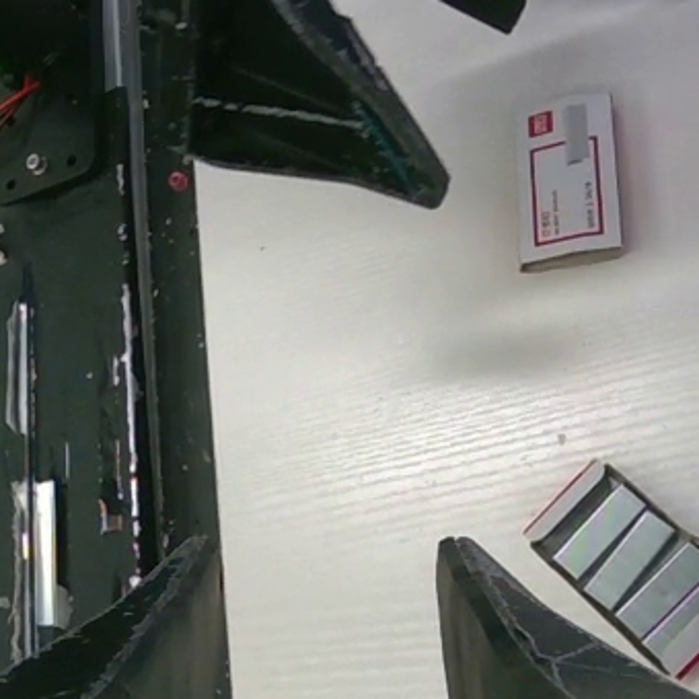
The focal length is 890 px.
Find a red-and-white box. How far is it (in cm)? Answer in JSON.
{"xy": [568, 202], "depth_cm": 35.6}
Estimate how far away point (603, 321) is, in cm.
34.3
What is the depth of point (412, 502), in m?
0.359
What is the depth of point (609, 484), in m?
0.323
